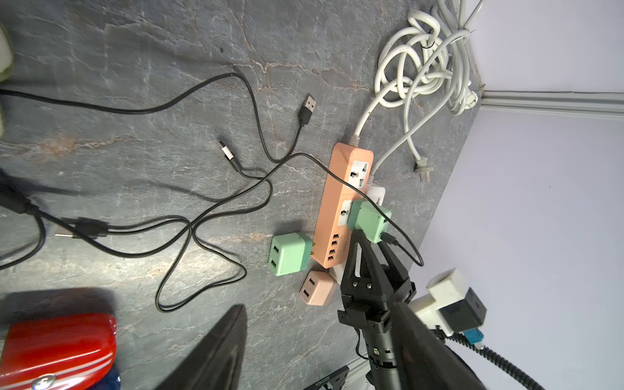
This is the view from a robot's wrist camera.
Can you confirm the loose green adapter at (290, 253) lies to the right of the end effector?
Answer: No.
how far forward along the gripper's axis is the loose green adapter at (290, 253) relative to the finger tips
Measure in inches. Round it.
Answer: 5 inches.
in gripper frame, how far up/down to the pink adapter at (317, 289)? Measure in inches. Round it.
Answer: You'd move 7 inches down.
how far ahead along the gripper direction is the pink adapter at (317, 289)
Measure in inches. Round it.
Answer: 6 inches.
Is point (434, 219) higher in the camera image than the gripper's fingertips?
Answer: Yes.
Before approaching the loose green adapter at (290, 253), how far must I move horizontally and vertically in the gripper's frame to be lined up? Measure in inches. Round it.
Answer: Left: 1 inch, down: 3 inches.
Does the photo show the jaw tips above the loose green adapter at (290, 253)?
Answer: No.
